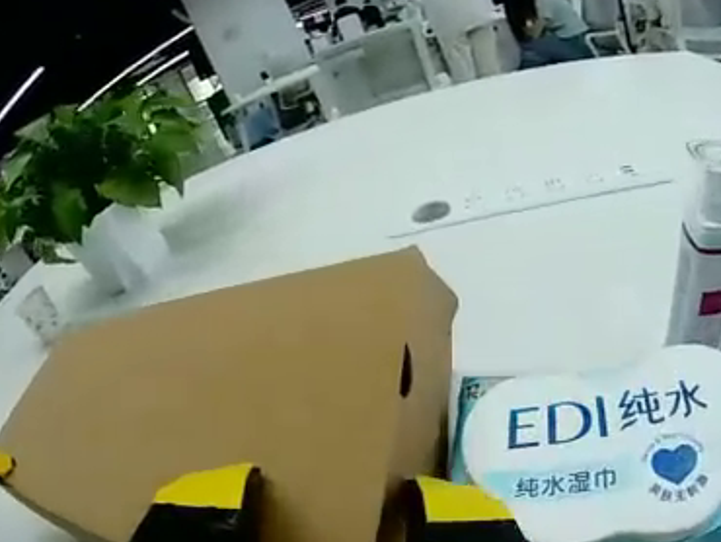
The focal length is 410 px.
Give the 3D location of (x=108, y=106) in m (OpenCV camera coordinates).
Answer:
(-0.356, -0.241, 0.476)

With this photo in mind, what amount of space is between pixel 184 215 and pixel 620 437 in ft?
2.711

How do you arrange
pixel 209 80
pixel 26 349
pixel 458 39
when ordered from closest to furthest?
pixel 26 349
pixel 458 39
pixel 209 80

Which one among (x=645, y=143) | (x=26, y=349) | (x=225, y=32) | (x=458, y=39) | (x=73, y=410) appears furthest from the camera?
(x=225, y=32)

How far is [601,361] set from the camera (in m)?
0.202

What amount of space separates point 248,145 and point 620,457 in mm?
4181

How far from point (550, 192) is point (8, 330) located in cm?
112.5

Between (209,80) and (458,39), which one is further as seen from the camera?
(209,80)

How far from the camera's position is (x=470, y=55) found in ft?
7.513

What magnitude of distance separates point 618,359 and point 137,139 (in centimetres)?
58.4

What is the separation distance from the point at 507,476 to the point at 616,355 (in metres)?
0.130

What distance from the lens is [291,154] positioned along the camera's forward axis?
83.0 cm

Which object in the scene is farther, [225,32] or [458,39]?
[225,32]

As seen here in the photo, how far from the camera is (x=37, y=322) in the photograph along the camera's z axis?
1.702 ft

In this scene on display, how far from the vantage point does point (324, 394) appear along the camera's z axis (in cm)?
13.2

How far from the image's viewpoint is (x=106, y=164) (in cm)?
46.9

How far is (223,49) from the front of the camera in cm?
450.1

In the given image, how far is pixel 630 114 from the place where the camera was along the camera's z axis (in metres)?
0.445

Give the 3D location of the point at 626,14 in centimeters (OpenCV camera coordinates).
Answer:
(196.3, -186.6, 209.7)

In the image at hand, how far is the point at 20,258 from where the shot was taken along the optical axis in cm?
381.9

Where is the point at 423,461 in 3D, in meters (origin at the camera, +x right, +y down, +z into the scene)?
(0.022, 0.064, 0.128)

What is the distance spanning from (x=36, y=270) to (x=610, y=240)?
68.02 inches

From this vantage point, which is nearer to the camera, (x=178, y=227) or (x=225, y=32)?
(x=178, y=227)
